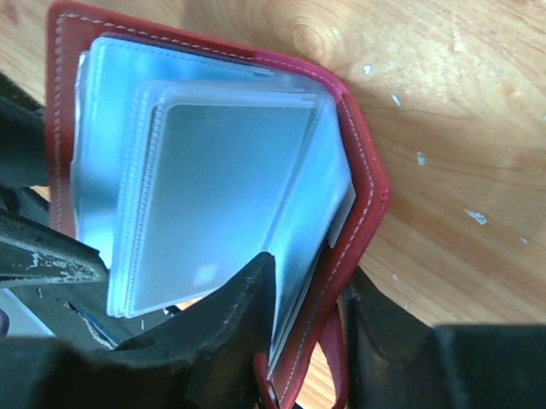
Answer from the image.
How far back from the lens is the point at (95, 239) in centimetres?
14.9 centimetres.
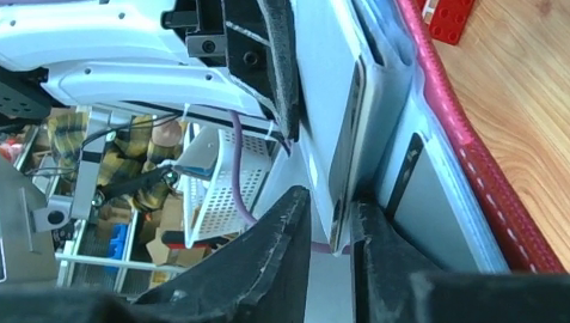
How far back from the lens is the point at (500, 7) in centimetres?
38.8 centimetres.
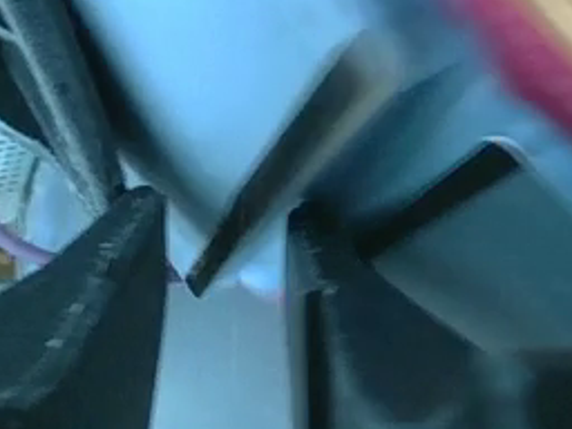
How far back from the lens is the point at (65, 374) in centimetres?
8.7 centimetres.
